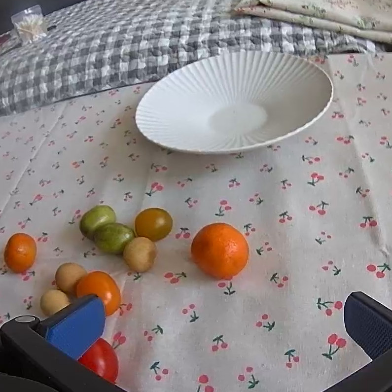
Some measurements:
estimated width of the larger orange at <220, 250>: 4.1 centimeters
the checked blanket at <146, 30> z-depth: 53.8 centimeters
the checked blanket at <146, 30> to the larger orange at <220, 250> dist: 44.5 centimeters
